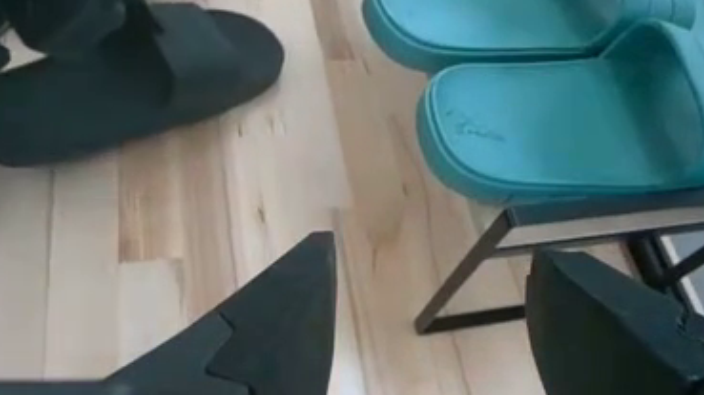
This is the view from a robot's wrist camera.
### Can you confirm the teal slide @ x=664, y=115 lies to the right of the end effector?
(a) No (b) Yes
(b)

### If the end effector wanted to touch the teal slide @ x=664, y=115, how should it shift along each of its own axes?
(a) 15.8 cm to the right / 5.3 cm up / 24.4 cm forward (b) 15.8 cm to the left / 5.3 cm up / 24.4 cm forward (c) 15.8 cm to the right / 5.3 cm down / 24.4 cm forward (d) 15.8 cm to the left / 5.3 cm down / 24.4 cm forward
(c)

